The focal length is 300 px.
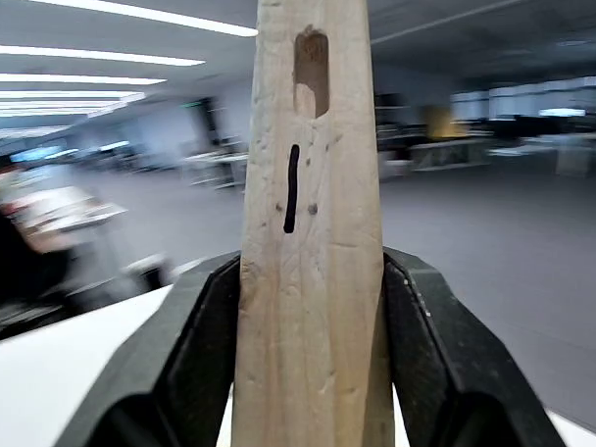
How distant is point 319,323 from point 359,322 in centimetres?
1.0

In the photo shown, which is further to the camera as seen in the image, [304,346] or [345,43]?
[345,43]

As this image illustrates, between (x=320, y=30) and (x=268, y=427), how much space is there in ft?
0.386

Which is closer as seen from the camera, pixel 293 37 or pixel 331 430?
pixel 331 430

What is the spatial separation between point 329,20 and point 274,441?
124 mm

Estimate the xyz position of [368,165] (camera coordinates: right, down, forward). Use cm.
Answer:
(2.0, -1.7, 8.7)

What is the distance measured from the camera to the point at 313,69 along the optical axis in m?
0.103

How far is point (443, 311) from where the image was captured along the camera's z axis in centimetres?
5.9

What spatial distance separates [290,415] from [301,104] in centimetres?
8.9

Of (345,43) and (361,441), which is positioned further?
(345,43)

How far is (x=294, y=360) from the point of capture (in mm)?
74

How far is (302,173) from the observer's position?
88mm

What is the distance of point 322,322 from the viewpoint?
0.076 m

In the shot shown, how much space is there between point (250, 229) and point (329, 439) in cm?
5.7

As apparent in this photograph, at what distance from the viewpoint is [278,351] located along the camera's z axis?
0.247 ft

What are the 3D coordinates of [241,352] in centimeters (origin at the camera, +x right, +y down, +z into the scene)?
(-1.5, 3.4, 7.8)

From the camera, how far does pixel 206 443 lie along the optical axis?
0.212 feet

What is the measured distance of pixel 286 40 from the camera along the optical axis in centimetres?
10.2

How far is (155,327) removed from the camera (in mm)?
60

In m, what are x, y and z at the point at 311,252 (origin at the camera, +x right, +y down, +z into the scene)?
(0.004, 0.008, 0.081)

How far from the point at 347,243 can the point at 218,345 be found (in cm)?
4.2
